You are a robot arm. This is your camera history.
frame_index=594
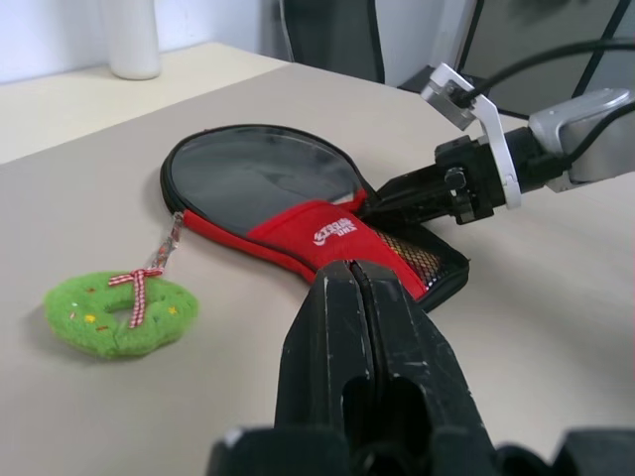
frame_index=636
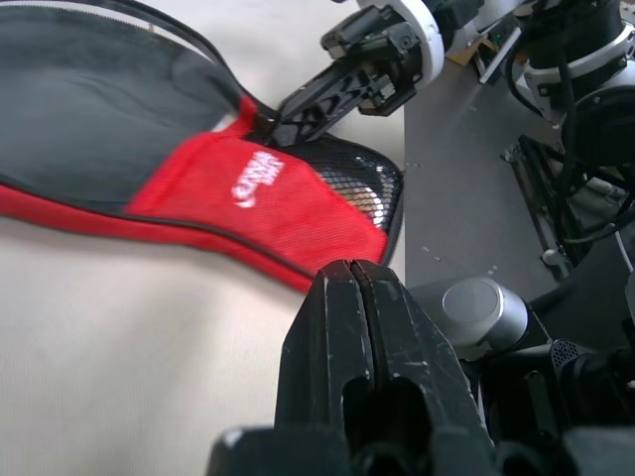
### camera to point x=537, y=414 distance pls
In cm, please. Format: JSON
{"estimate_cm": 31.2}

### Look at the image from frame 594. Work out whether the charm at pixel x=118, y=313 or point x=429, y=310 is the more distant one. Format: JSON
{"estimate": "point x=429, y=310"}

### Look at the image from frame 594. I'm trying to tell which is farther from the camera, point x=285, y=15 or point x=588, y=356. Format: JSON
{"estimate": "point x=285, y=15"}

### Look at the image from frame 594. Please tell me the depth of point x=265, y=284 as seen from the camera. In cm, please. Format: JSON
{"estimate_cm": 28.1}

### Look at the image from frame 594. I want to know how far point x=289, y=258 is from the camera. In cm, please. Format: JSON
{"estimate_cm": 28.3}

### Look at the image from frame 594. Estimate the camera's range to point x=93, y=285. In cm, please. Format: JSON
{"estimate_cm": 23.9}

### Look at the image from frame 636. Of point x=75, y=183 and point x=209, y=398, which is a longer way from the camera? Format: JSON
{"estimate": "point x=75, y=183"}

